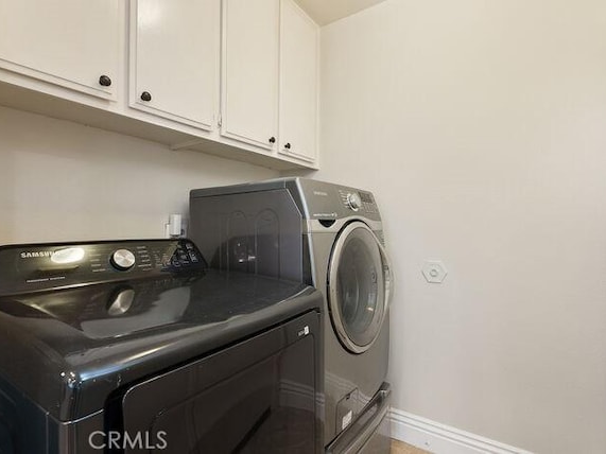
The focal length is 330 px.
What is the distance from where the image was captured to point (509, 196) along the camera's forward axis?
1549 mm

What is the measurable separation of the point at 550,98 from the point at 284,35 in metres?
1.37

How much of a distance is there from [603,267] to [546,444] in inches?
33.5

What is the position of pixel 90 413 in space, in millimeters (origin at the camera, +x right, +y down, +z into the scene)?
(-306, 269, 481)

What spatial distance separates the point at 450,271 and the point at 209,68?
1.51 m

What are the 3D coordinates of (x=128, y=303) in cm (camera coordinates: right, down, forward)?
(-43, 19, 82)

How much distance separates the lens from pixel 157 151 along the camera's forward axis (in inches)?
61.6

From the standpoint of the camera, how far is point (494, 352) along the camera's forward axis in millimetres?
1577

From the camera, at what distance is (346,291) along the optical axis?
4.67 feet

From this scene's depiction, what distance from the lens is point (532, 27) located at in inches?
58.7

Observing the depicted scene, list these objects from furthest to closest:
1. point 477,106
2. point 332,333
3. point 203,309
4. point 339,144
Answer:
point 339,144
point 477,106
point 332,333
point 203,309

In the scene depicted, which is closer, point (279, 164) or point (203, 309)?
point (203, 309)

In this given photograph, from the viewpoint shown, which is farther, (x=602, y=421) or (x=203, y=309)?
(x=602, y=421)

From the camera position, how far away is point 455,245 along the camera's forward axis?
5.54 feet

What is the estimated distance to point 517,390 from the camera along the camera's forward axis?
1.52m

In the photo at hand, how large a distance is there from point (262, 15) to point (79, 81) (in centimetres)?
103

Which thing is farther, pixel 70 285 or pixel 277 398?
pixel 70 285

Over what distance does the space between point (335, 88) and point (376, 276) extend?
1.26m

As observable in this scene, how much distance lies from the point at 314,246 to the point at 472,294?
974 millimetres

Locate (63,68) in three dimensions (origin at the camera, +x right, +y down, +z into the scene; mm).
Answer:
(-697, -462, 971)

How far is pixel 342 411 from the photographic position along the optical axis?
1.27 metres

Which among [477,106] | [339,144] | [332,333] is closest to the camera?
[332,333]

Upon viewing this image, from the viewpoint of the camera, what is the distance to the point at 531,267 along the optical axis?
1493mm
